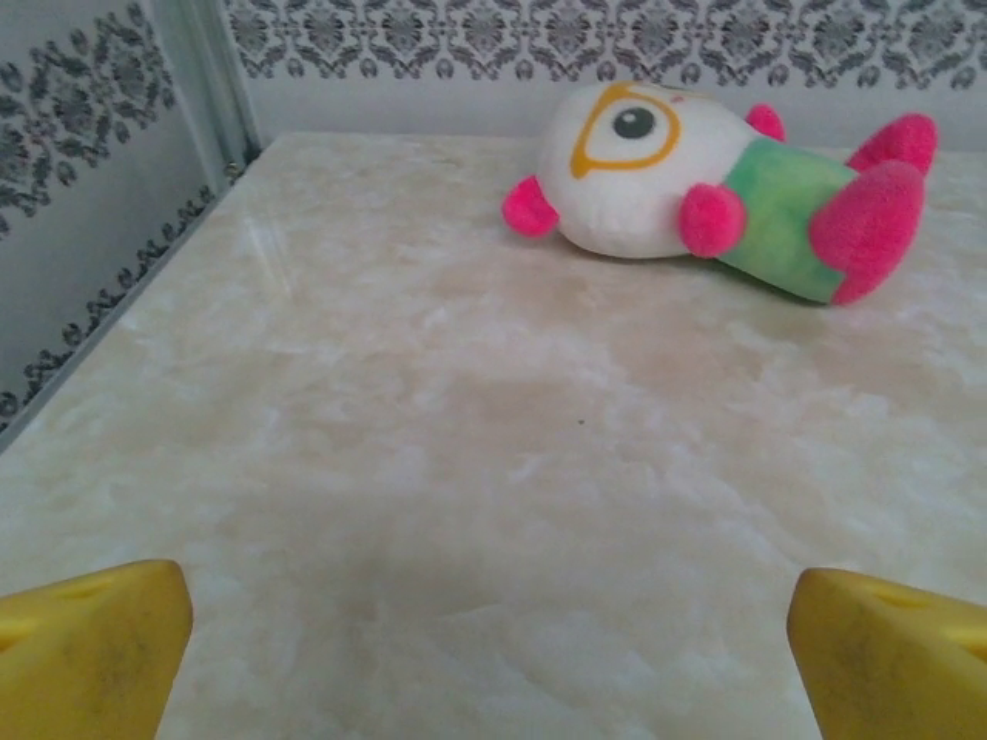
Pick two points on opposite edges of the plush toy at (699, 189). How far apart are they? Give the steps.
Real span ≈ 17.3 cm
Endpoints: (536, 171), (919, 214)
Span in the image = √((919 - 536)² + (214 - 171)²) = 385 px
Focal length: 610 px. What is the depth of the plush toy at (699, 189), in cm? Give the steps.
Depth = focal length × real span / span in the image = 610 × 17.3 / 385 = 27.4 cm
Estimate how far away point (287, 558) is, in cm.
22.4
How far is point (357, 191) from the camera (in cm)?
41.4
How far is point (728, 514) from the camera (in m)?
0.229
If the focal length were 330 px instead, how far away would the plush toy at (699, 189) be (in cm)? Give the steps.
Depth = focal length × real span / span in the image = 330 × 17.3 / 385 = 14.8 cm
